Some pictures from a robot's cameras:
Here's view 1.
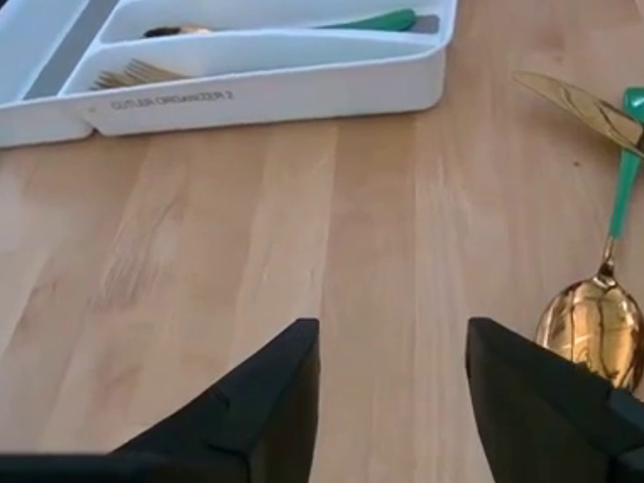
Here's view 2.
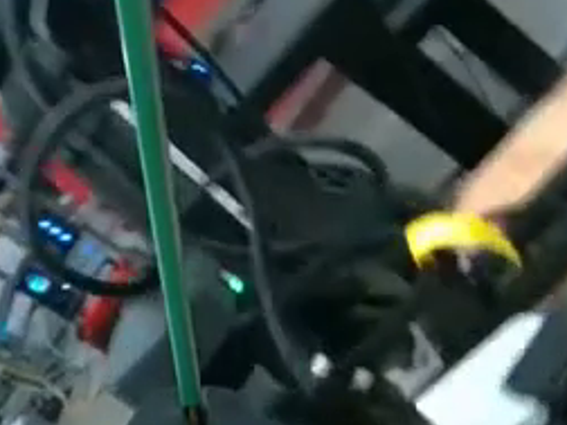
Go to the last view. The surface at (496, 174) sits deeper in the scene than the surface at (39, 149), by 318 mm.
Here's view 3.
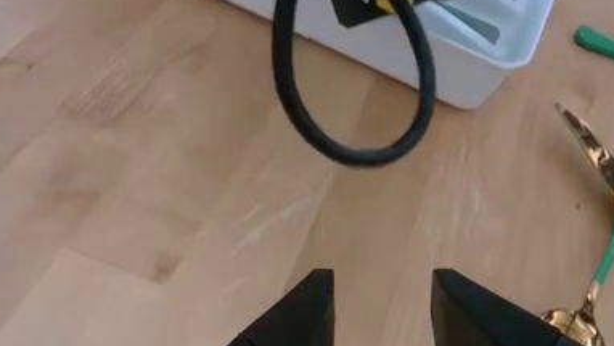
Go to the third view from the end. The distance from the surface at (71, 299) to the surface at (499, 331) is 289 mm.
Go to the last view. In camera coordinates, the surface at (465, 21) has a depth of 358 mm.
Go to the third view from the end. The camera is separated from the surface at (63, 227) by 366 mm.
